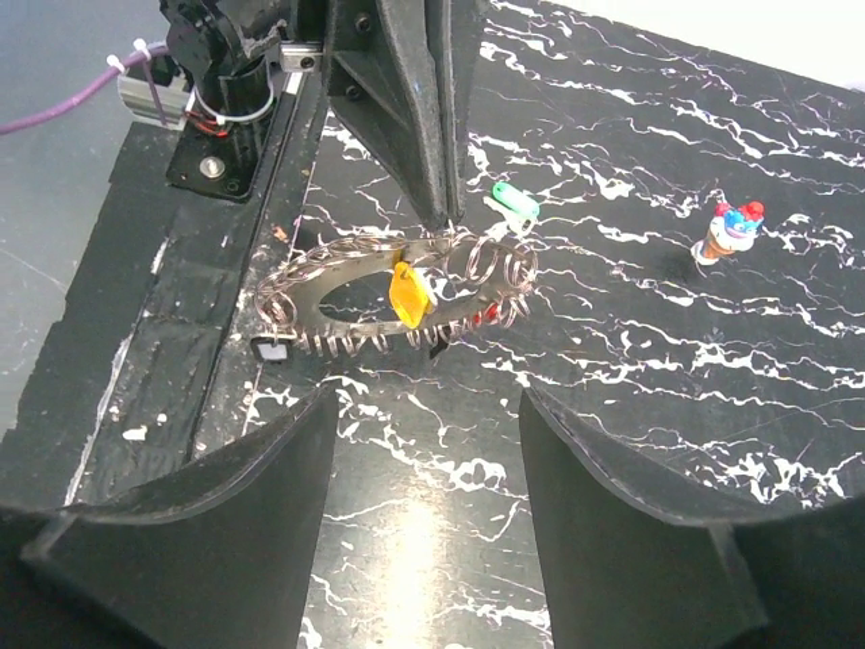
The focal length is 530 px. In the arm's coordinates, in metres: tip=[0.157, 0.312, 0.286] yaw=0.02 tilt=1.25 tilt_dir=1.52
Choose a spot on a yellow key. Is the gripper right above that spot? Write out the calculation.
Yellow key: pixel (410, 294)
Going straight down, the gripper lands at: (356, 486)
Offset right in the image ≈ 0.004 m
Offset up in the image ≈ 0.061 m
Image right, in the arm's axes = (cos(yaw), sin(yaw)) = (cos(0.02), sin(0.02)) = (1.000, 0.020)
Image up, in the arm's axes = (-sin(yaw), cos(yaw)) = (-0.020, 1.000)
Move = offset right × image right + offset up × image up = 0.004 × (1.000, 0.020) + 0.061 × (-0.020, 1.000) = (0.003, 0.061) m
Target = tip + move = (0.157, 0.312) + (0.003, 0.061) = (0.160, 0.373) m
Distance to move = √(0.003² + 0.061²) = 0.061 m
Lined up (within 0.02 m)? 0.061 ≥ 0.02, so no
